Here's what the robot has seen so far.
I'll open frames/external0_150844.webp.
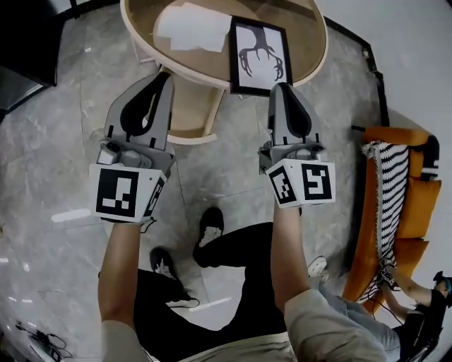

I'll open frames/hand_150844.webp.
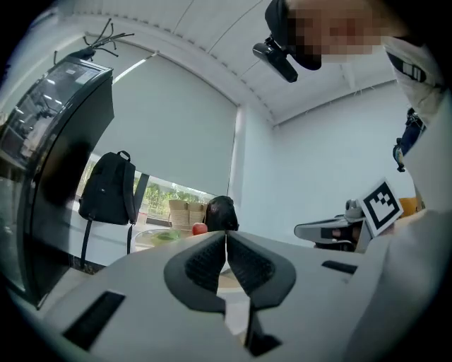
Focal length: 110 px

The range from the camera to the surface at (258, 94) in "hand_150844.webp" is 6.4 ft.
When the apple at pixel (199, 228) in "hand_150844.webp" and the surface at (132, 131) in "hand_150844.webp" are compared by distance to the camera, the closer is the apple at pixel (199, 228) in "hand_150844.webp".
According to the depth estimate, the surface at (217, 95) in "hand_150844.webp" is 5.4 ft from the camera.
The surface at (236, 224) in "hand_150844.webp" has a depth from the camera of 3.2 ft.
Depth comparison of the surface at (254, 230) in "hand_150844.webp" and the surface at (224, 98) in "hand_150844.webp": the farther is the surface at (224, 98) in "hand_150844.webp".
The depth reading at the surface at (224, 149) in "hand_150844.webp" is 4.8 ft.
